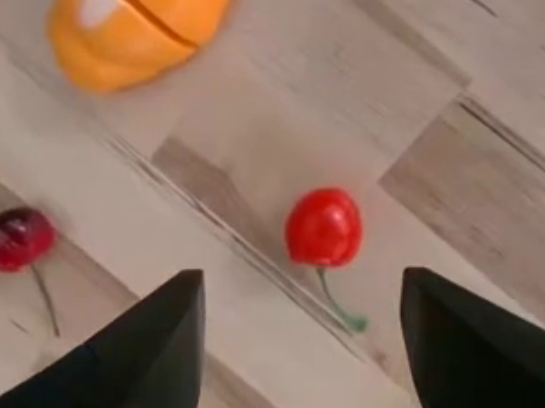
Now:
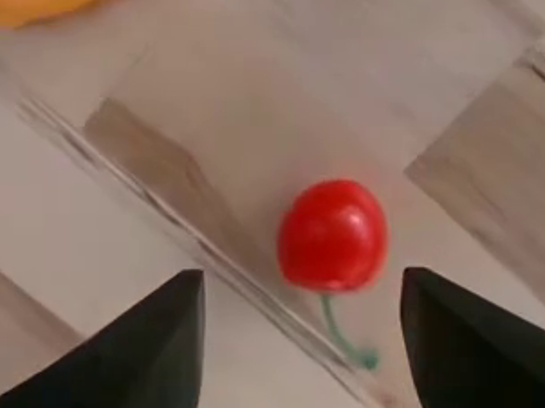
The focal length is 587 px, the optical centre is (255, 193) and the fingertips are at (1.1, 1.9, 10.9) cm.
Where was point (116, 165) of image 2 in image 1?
[175, 183]
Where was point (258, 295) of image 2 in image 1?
[276, 274]
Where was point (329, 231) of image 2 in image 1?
[320, 223]
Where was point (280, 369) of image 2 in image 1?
[294, 330]
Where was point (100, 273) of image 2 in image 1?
[163, 260]
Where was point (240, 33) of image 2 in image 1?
[257, 90]
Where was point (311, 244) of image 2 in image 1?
[308, 233]
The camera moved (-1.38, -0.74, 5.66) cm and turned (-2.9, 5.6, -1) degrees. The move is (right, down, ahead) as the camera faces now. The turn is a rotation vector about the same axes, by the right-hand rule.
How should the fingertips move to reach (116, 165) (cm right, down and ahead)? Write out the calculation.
Match in image 1: (175, 183)
Lens distortion: small, but the parallax is too slight for a reliable depth
Estimated depth ≈ 13.9 cm
Right of the camera = (x − centre x) × depth ÷ focal length = (116 − 255) × 13.9 ÷ 587 = -3.3 cm
Down from the camera = (y − centre y) × depth ÷ focal length = (165 − 193) × 13.9 ÷ 587 = -0.7 cm
Offset = (right, down, depth) − fingertips = (-3.3, -0.7, 13.9) − (1.1, 1.9, 10.9) = (-4.4, -2.6, 3.0) cm
Between the fingers? no
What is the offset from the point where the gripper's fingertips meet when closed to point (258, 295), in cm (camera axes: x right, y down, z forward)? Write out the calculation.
Match in image 1: (276, 274)
Lens distortion: small
With the camera's turn undone = (276, 274) rotated by (2.9, -5.6, 1) degrees = (217, 244)
Disparity in y = 244 − 295 = -51 px
Pixels from centre = 244 − 193 = 51 px
Depth = (focal length × move down − pixels from centre × move ahead) ÷ disparity = (587 × (-0.74) − 51 × 5.66) ÷ (-51) = (-434.38 − 288.66) ÷ (-51) = -723.04 ÷ (-51) = 14.2 cm
Right of the camera = (x − centre x) × depth ÷ focal length = (258 − 255) × 14.2 ÷ 587 = 0.1 cm
Down from the camera = (y − centre y) × depth ÷ focal length = (295 − 193) × 14.2 ÷ 587 = 2.5 cm
Offset = (right, down, depth) − fingertips = (0.1, 2.5, 14.2) − (1.1, 1.9, 10.9) = (-1.0, 0.6, 3.3) cm
Between the fingers? no
